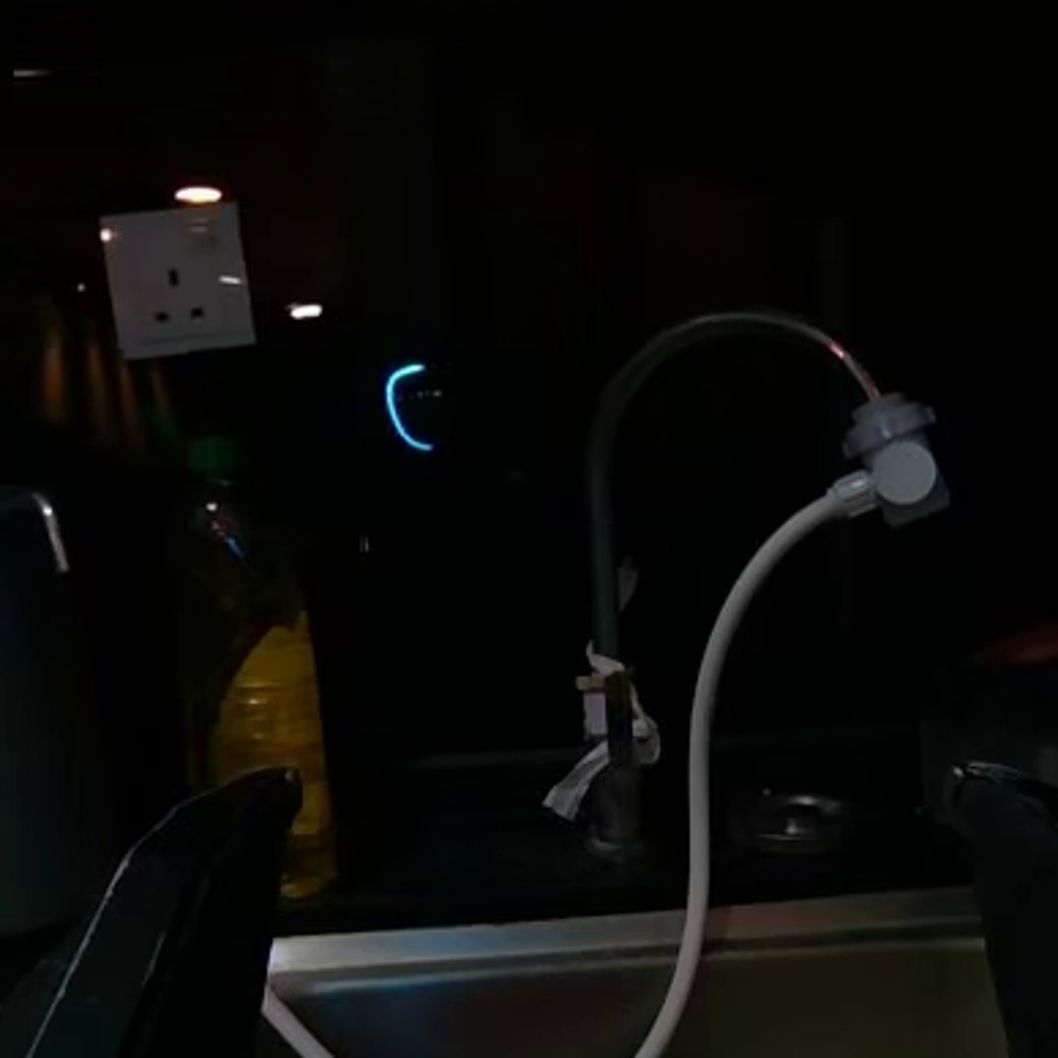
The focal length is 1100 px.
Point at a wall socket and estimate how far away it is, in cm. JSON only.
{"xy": [175, 265], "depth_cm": 63.4}
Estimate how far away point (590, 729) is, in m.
0.619
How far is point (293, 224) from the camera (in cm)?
63.6
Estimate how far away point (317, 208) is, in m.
0.635
